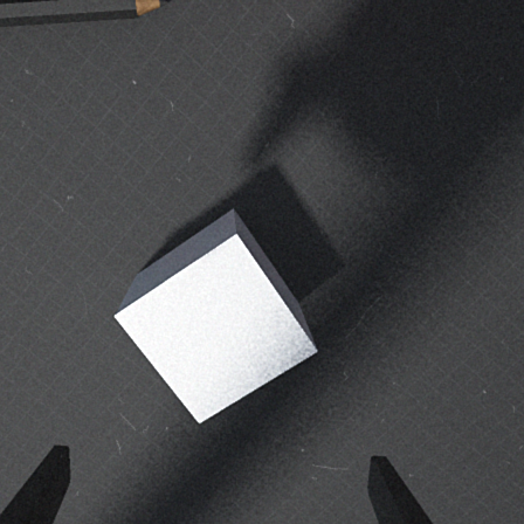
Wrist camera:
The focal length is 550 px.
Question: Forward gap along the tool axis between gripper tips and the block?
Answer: approximately 3.6 in

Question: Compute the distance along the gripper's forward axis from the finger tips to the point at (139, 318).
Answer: approximately 3.6 in

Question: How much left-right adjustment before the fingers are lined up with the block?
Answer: left 0.1 in

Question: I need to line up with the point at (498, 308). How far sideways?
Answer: right 5.6 in

